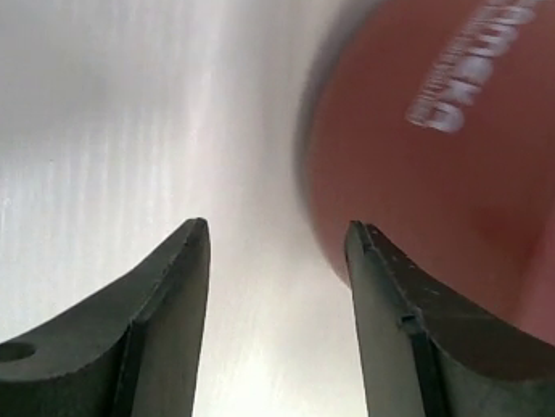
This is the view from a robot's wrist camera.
[request] Camera distance of the spot at pixel (554,234)? Give it in centimeters. Tell me briefly.
[reply] The camera is 13.4 centimetres from the spot at pixel (554,234).
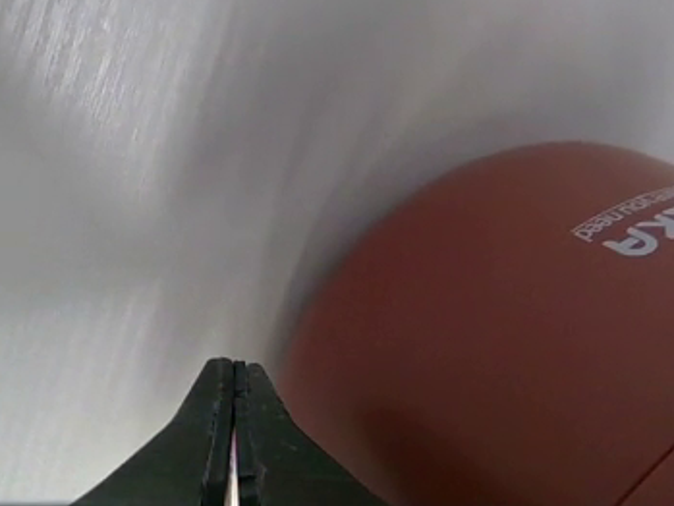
[request] Camera distance of the spot at pixel (319,257)? Give it in centimeters. Tell me briefly.
[reply] The camera is 18.2 centimetres from the spot at pixel (319,257).
